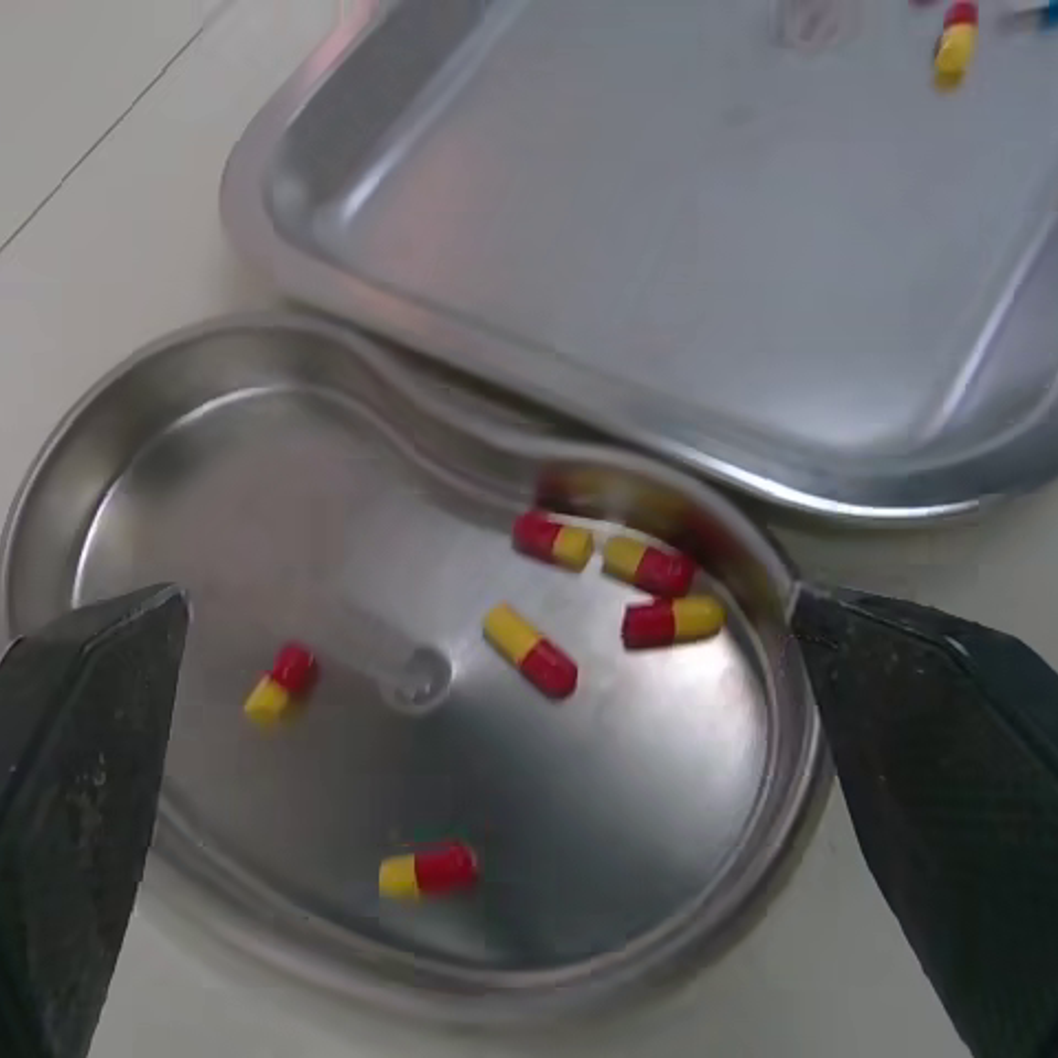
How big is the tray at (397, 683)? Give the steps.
Physical span ~ 17.5 cm
Edges: (9, 518), (791, 851)
Apparent span = sqrt((791 - 9)**2 + (851 - 518)**2) = 850 px
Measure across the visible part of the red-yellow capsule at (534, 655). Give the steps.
Physical span ~ 2.3 cm
Edges: (490, 614), (572, 691)
Apparent span = sqrt((572 - 490)**2 + (691 - 614)**2) = 112 px
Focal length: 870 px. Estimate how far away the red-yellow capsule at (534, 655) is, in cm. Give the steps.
Depth = focal length * physical span / apparent span = 870 * 2.3 / 112 = 17.9 cm
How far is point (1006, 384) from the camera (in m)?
0.178
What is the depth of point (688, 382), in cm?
20.2
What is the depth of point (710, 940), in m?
0.141
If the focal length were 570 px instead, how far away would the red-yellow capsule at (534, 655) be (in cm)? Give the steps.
Depth = focal length * physical span / apparent span = 570 * 2.3 / 112 = 11.7 cm
